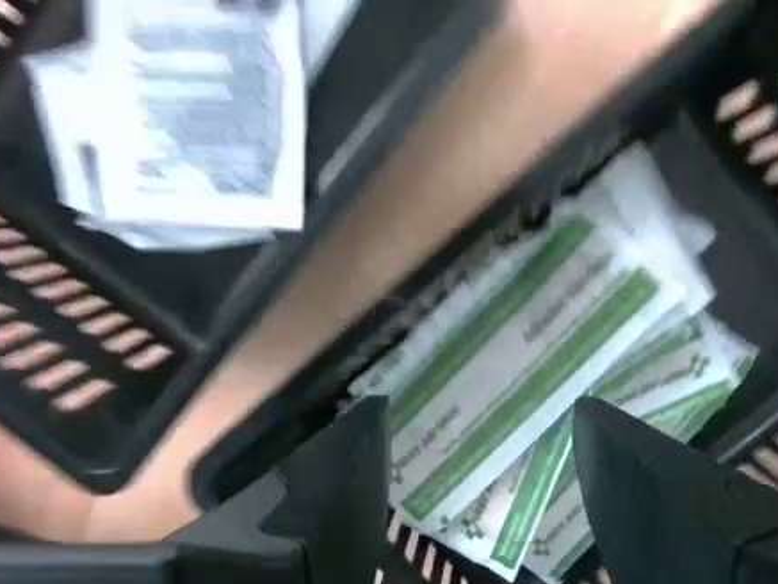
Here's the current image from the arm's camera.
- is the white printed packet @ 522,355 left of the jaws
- no
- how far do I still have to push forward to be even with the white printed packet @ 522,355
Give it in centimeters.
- 4 cm
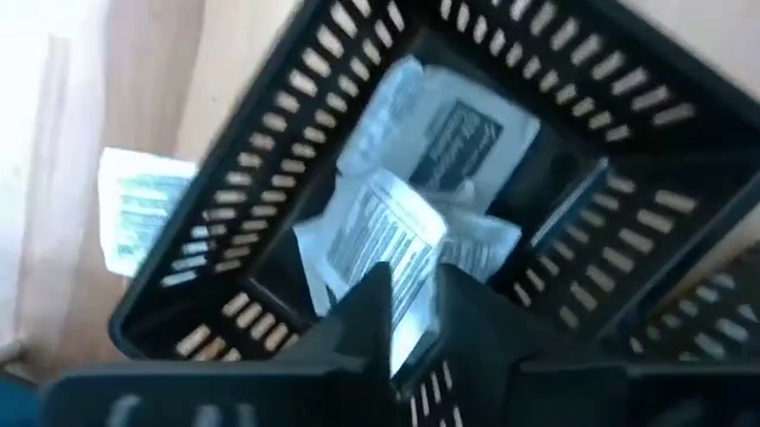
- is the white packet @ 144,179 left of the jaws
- yes
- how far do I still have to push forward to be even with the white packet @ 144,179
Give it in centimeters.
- 6 cm
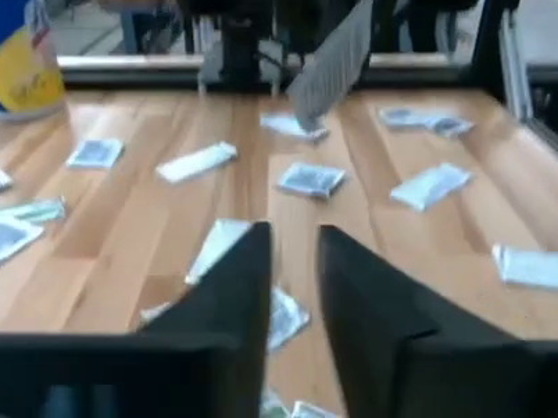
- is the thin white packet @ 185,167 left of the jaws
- yes
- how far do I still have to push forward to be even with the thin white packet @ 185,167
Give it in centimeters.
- 35 cm
